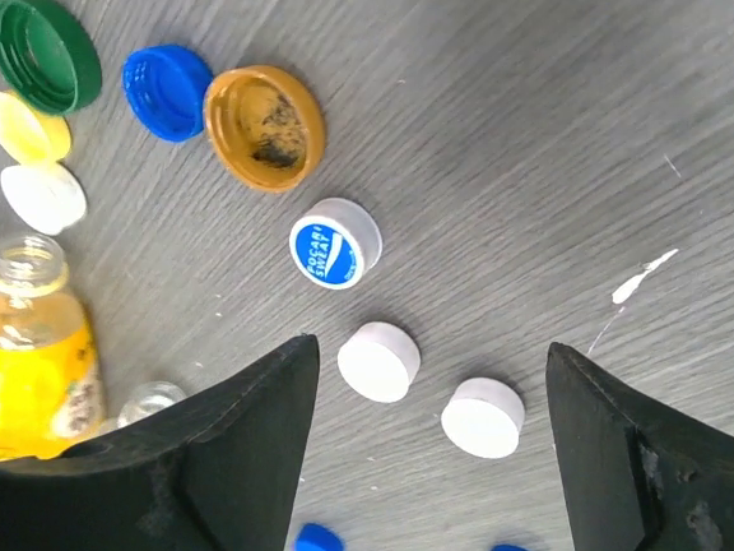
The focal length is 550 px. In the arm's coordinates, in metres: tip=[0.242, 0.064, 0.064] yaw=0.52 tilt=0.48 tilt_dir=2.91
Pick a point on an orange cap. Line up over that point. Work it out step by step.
Orange cap: pixel (263, 111)
Spot straight below the gripper: (485, 266)
Gap right in the image ~ -0.080 m
Gap up in the image ~ 0.046 m
Image right, in the arm's axes = (cos(yaw), sin(yaw)) = (cos(0.52), sin(0.52)) = (0.868, 0.497)
Image up, in the arm's axes = (-sin(yaw), cos(yaw)) = (-0.497, 0.868)
Move = gap right * image right + gap up * image up = -0.080 * (0.868, 0.497) + 0.046 * (-0.497, 0.868) = (-0.092, 0.000) m
New position = tip + move = (0.242, 0.064) + (-0.092, 0.000) = (0.150, 0.064) m
Length of the move = sqrt((-0.092)**2 + 0.000**2) = 0.092 m
Lined up already (within 0.02 m)? 0.092 >= 0.02, so no
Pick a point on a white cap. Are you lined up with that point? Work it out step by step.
White cap: pixel (379, 357)
Spot straight below the gripper: (485, 266)
Gap right in the image ~ -0.036 m
Gap up in the image ~ -0.041 m
Image right, in the arm's axes = (cos(yaw), sin(yaw)) = (cos(0.52), sin(0.52)) = (0.868, 0.497)
Image up, in the arm's axes = (-sin(yaw), cos(yaw)) = (-0.497, 0.868)
Move = gap right * image right + gap up * image up = -0.036 * (0.868, 0.497) + (-0.041) * (-0.497, 0.868) = (-0.011, -0.053) m
New position = tip + move = (0.242, 0.064) + (-0.011, -0.053) = (0.231, 0.011) m
Length of the move = sqrt((-0.011)**2 + (-0.053)**2) = 0.054 m
Lined up (within 0.02 m)? 0.054 >= 0.02, so no
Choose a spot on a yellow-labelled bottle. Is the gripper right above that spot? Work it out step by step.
Yellow-labelled bottle: pixel (26, 411)
Spot straight below the gripper: (485, 266)
Gap right in the image ~ -0.223 m
Gap up in the image ~ -0.106 m
Image right, in the arm's axes = (cos(yaw), sin(yaw)) = (cos(0.52), sin(0.52)) = (0.868, 0.497)
Image up, in the arm's axes = (-sin(yaw), cos(yaw)) = (-0.497, 0.868)
Move = gap right * image right + gap up * image up = -0.223 * (0.868, 0.497) + (-0.106) * (-0.497, 0.868) = (-0.141, -0.203) m
New position = tip + move = (0.242, 0.064) + (-0.141, -0.203) = (0.101, -0.139) m
Length of the move = sqrt((-0.141)**2 + (-0.203)**2) = 0.247 m
Lined up (within 0.02 m)? 0.247 >= 0.02, so no
